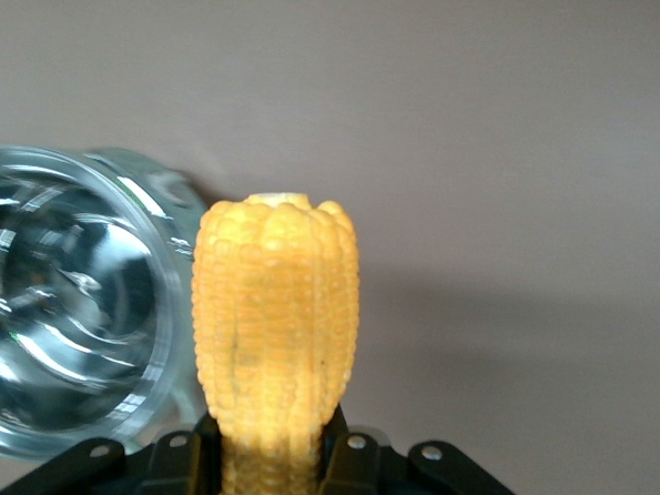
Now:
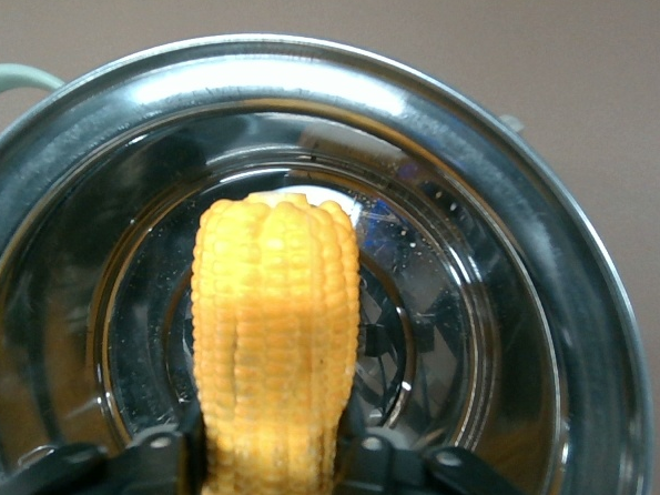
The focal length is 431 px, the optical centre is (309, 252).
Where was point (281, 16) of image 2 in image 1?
[111, 79]
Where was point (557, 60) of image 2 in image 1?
[276, 115]
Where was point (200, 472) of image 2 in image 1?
on the gripper
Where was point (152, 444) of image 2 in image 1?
on the gripper
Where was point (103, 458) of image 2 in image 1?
on the gripper
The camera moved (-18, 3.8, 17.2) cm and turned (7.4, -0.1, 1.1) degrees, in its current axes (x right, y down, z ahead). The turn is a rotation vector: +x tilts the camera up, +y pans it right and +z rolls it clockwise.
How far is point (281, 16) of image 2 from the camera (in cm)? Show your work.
Match in image 1: (111, 79)
Lens distortion: small
Corrected for the turn = (111, 79) rotated by (-7.4, 0.1, -1.1) degrees = (117, 144)
Parallax in x = 117 - 281 = -164 px
Pixels from centre = 117 - 309 = -192 px
Depth = (focal length × move right - pixels from centre × move ahead) / parallax = (431 × (-18) - (-192) × 17.2) / (-164) = (-7758 - (-3302.4)) / (-164) = -4455.6 / (-164) = 27.2 cm
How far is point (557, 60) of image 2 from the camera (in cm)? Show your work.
Match in image 1: (276, 115)
Lens distortion: small
Corrected for the turn = (276, 115) rotated by (-7.4, 0.1, -1.1) degrees = (276, 175)
Parallax in x = 276 - 557 = -281 px
Pixels from centre = 276 - 309 = -33 px
Depth = (focal length × move right - pixels from centre × move ahead) / parallax = (431 × (-18) - (-33) × 17.2) / (-281) = (-7758 - (-567.6)) / (-281) = -7190.4 / (-281) = 25.6 cm
